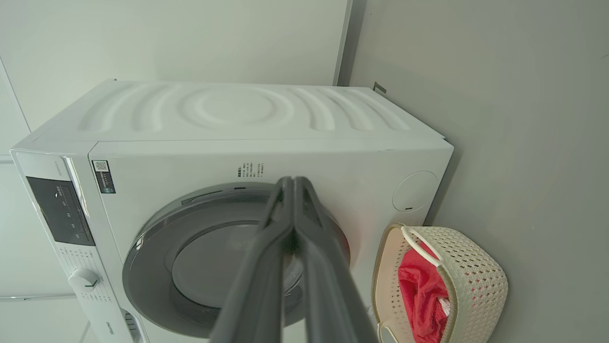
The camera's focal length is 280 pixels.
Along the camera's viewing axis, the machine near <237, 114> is 20.0 inches out.
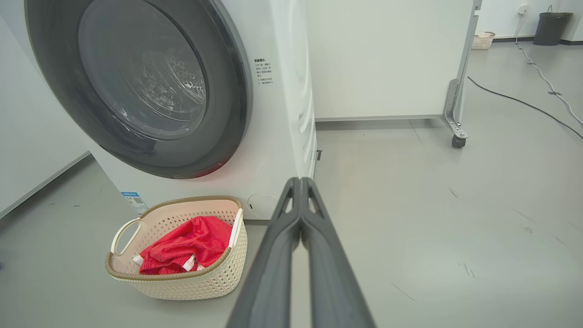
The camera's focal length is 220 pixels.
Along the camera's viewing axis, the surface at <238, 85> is 14.5 inches out.
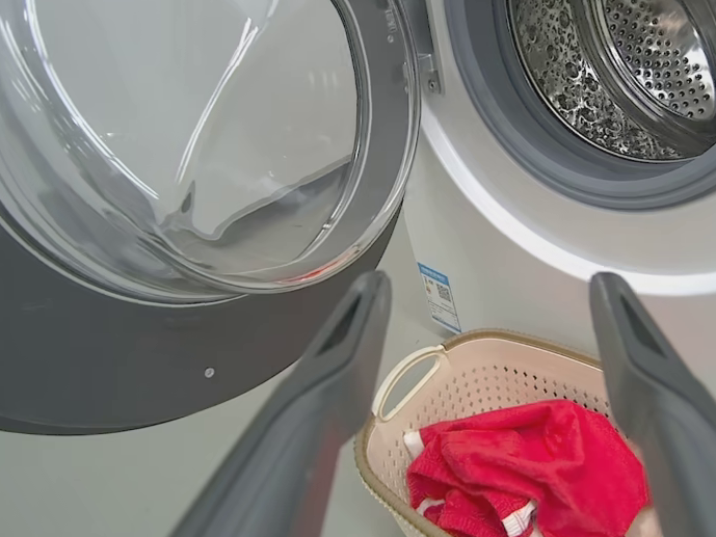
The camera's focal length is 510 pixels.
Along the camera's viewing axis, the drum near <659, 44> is 12.6 inches out.
